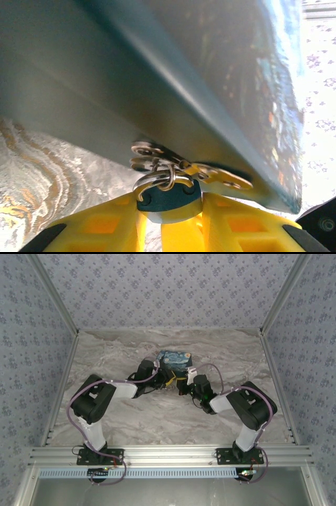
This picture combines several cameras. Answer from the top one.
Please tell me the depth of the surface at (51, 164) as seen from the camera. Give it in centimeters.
11.2 centimeters.

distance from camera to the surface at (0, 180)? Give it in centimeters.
9.2 centimeters.

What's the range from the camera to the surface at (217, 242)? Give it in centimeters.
6.0 centimeters.

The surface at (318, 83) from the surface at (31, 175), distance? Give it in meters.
0.692 meters.

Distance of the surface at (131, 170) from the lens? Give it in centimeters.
18.1 centimeters.

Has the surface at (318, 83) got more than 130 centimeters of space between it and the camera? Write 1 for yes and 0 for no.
0

